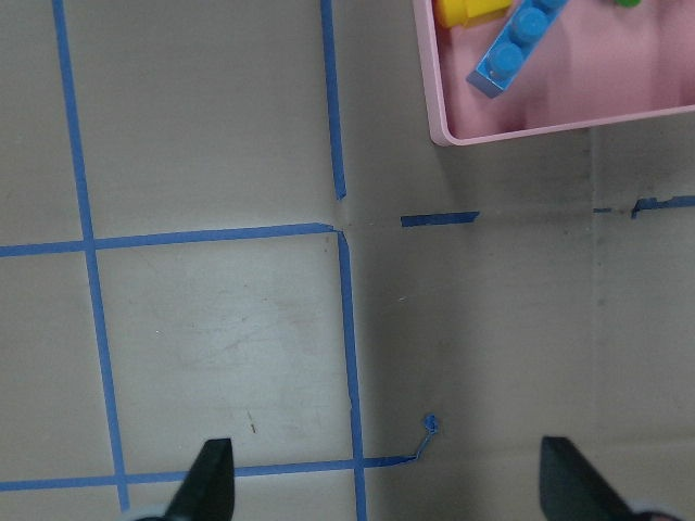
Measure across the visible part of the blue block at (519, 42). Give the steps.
True span ≈ 3.1 cm
Edge pixels: (501, 29), (532, 51)
Span in the image = √((532 − 501)² + (51 − 29)²) = 38 px
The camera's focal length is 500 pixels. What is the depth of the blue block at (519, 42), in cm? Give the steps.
Distance = focal length × true span / span in the image = 500 × 3.1 / 38 = 40.8 cm
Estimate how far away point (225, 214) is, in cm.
47.2
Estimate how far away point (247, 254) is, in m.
0.477
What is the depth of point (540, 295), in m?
0.484
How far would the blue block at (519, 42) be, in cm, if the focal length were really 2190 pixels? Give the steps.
Distance = focal length × true span / span in the image = 2190 × 3.1 / 38 = 178.7 cm
